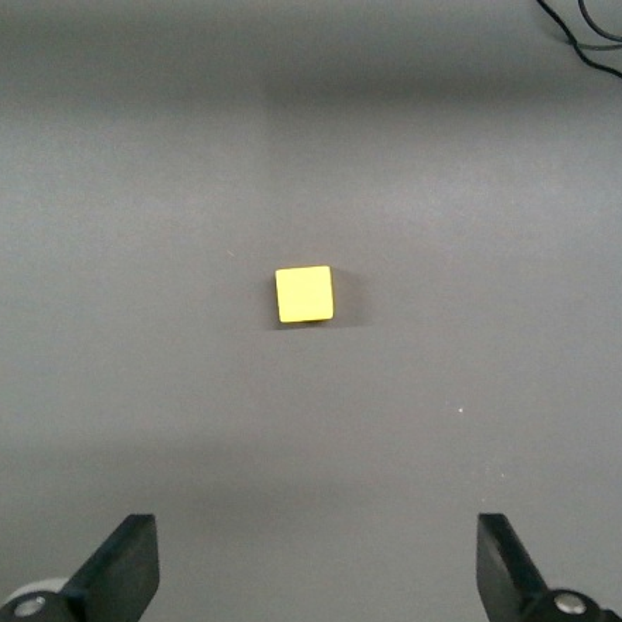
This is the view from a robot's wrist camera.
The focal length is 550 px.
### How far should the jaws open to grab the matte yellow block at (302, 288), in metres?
That'd be about 0.050 metres.

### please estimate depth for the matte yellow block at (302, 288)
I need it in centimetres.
50.8 centimetres or so.

